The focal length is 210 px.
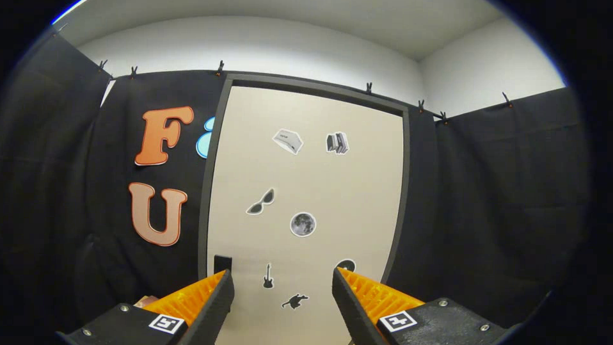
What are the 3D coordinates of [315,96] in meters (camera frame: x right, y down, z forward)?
(0.019, -0.158, 0.356)

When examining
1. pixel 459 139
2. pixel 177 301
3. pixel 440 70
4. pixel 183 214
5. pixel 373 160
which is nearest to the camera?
pixel 177 301

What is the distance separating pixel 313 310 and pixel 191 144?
782 mm

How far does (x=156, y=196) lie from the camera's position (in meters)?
0.684

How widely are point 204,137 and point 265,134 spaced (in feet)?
1.867

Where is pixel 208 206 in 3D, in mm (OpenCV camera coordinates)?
(-152, 60, 298)

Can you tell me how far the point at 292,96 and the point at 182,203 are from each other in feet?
2.123

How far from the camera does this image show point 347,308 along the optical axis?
3.88 inches

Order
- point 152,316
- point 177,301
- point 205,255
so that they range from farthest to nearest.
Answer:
point 205,255 → point 177,301 → point 152,316

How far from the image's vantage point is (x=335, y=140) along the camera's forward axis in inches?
13.79

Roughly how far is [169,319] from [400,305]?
11.3cm

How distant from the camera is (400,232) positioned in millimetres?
359

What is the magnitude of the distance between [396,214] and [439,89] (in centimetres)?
177.4

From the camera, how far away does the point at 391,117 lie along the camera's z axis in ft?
1.257

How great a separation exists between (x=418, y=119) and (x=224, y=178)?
44.32 inches

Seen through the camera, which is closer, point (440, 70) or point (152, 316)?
point (152, 316)

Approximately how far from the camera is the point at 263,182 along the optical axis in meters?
0.318

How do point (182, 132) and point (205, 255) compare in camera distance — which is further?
point (182, 132)

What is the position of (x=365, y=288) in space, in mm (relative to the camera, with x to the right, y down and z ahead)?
(39, 80, 107)

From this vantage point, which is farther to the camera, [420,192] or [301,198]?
[420,192]

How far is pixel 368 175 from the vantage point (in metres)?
0.355

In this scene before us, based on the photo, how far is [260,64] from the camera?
1.219 metres

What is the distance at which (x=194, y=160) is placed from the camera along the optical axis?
743mm
